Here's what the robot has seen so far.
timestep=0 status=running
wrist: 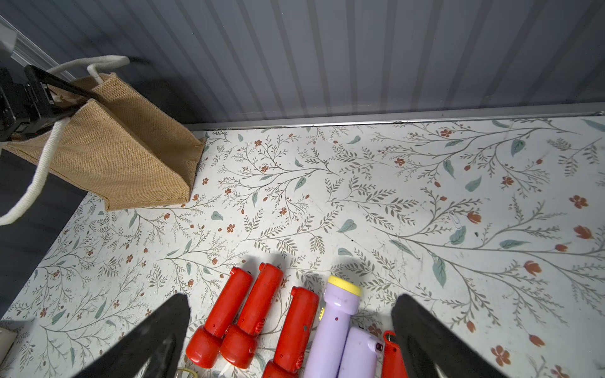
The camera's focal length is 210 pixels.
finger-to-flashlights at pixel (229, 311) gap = 0.261 m.
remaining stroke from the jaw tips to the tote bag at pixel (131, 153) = 0.309 m.
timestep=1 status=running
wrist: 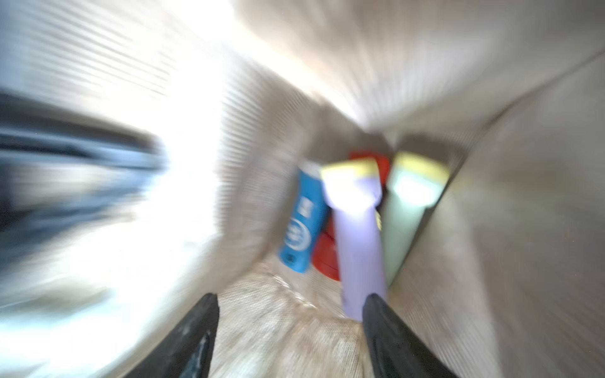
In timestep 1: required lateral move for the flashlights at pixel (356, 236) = Right.
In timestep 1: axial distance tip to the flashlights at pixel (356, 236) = 0.070 m.
